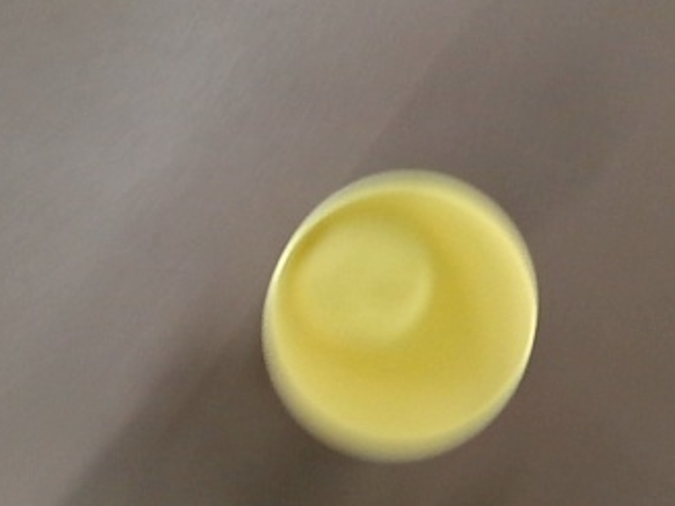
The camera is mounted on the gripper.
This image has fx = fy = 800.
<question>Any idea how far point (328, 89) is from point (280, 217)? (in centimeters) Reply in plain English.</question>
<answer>The 3D distance between point (328, 89) and point (280, 217) comes to 4.7 cm.</answer>
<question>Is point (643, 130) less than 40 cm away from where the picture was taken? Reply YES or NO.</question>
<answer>YES</answer>
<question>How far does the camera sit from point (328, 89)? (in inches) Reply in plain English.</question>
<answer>Measured from the camera, point (328, 89) is 11.0 in away.</answer>
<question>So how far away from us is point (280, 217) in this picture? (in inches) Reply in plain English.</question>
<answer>Relative to the camera, point (280, 217) sits at a depth of 11.1 in.</answer>
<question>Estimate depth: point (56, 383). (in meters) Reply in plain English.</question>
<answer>Relative to the camera, point (56, 383) sits at a depth of 0.282 m.</answer>
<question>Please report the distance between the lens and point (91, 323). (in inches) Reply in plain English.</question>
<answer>Point (91, 323) lies at roughly 11.1 in from the camera.</answer>
